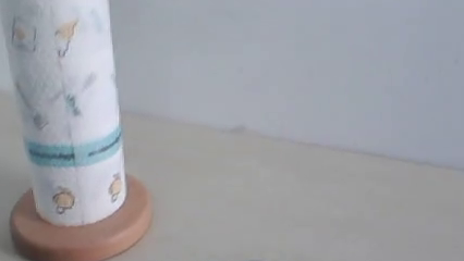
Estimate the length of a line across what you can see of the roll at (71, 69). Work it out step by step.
Real size ≈ 7.7 cm
Edge pixels: (12, 75), (114, 65)
Size in pixels = sqrt((114 - 12)^2 + (75 - 65)^2) = 102 px
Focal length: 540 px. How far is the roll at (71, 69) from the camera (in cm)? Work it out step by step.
Depth = focal length * real size / size in pixels = 540 * 7.7 / 102 = 40.8 cm
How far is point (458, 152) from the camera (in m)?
0.601
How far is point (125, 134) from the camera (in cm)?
67.7
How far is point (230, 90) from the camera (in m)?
0.652
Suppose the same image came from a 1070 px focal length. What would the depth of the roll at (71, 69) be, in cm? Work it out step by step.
Depth = focal length * real size / size in pixels = 1070 * 7.7 / 102 = 80.8 cm
